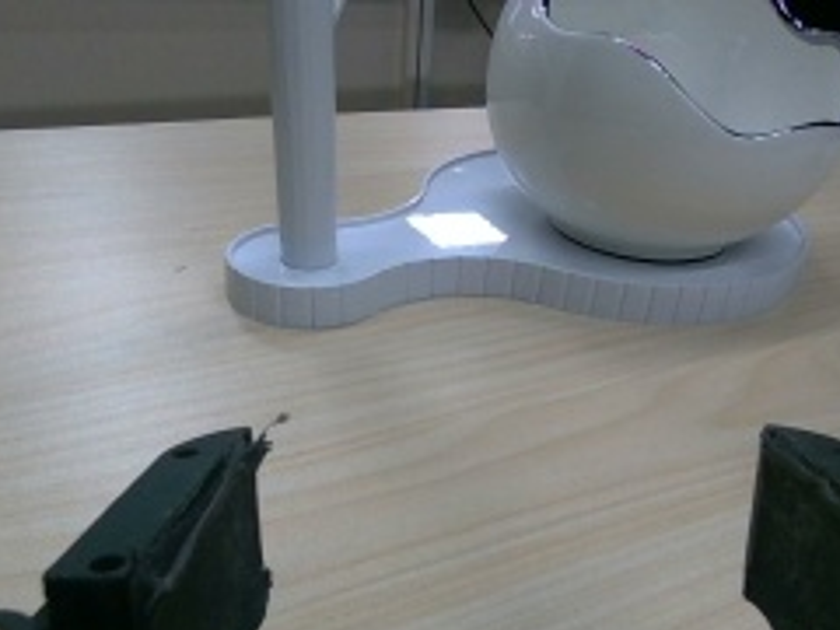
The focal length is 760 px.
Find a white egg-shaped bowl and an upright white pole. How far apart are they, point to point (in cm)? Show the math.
White egg-shaped bowl: pixel (659, 120), depth ~ 23.3 cm
Upright white pole: pixel (302, 120), depth ~ 23.6 cm
Difference across the image ~ 11.0 cm
Depth difference = 23.6 - 23.3 = 0.3 cm
Distance = sqrt(difference across the image**2 + depth difference**2) = sqrt(11.0**2 + 0.3**2) = 11.0 cm
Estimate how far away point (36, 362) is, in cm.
23.0
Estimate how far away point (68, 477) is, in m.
0.19
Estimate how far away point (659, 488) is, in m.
0.21
